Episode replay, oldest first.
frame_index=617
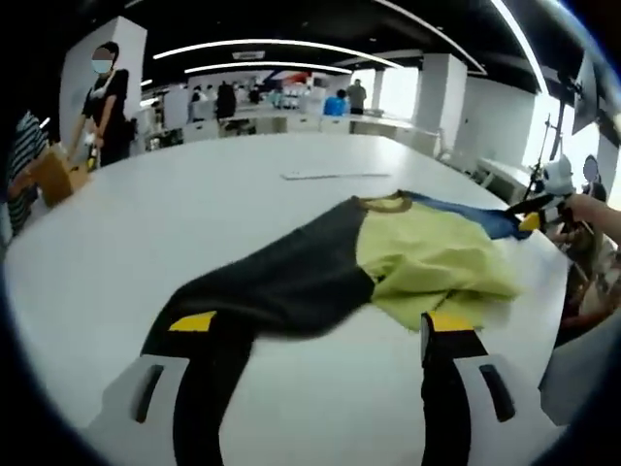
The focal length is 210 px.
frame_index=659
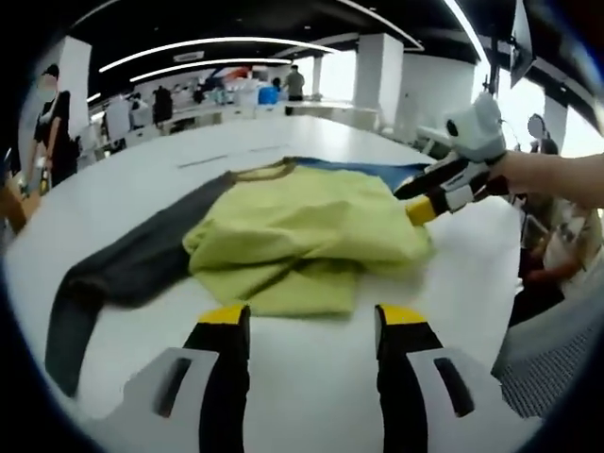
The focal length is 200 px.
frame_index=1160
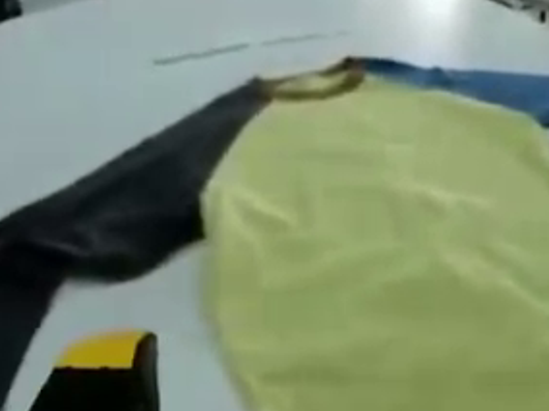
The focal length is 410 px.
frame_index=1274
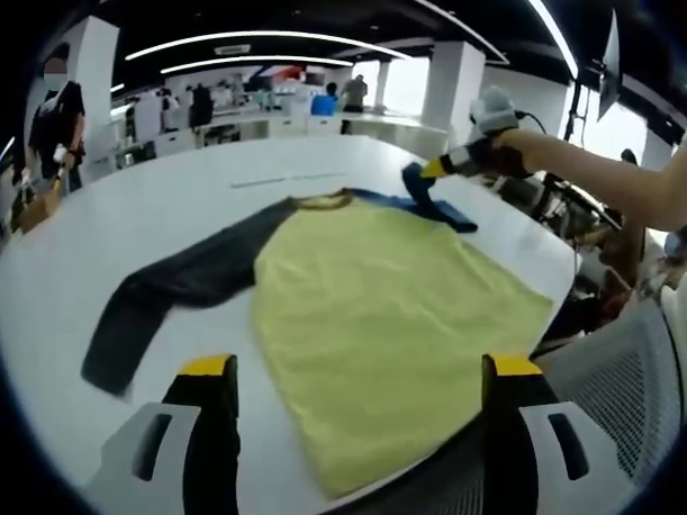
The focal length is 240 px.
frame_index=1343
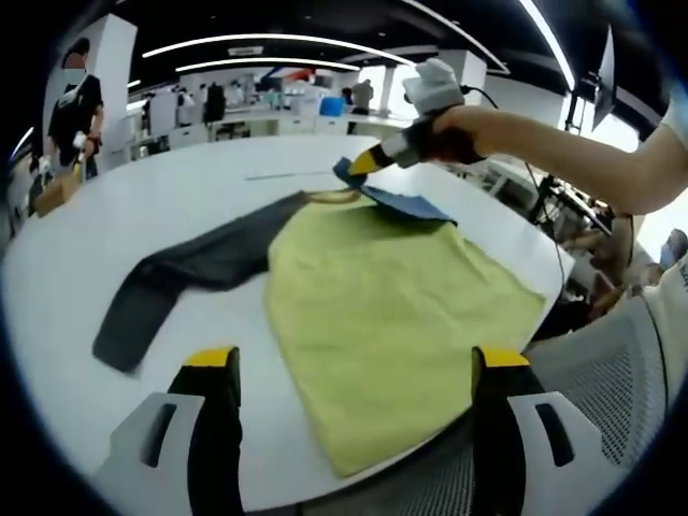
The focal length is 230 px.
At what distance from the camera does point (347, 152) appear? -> 30.9 inches
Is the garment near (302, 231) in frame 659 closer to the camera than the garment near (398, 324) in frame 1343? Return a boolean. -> True
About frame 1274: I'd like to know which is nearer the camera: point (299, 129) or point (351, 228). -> Point (351, 228)
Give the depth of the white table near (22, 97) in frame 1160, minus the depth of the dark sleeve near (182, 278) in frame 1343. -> 10.9 inches
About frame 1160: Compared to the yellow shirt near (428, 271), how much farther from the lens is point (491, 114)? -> 4.7 inches
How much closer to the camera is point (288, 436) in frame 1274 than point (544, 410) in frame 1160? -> 0.9 inches
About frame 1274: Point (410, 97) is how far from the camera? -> 162.9 inches
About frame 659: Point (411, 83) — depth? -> 129.2 inches
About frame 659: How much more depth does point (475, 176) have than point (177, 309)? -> 1.4 inches
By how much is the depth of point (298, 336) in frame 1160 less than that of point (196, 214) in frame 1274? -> 6.6 inches
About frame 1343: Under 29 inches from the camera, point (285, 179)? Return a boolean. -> True
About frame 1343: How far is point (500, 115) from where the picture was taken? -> 7.1 inches
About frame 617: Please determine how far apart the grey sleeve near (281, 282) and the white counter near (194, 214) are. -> 8.7 inches
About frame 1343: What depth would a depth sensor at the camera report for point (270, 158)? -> 24.9 inches
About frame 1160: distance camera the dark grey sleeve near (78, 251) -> 10.2 inches
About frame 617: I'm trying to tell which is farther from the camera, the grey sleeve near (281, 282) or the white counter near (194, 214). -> The white counter
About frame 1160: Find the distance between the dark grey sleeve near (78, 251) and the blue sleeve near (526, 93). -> 18.6 inches
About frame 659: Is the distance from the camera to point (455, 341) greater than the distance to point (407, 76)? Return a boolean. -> False
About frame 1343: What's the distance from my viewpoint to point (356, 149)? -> 33.8 inches
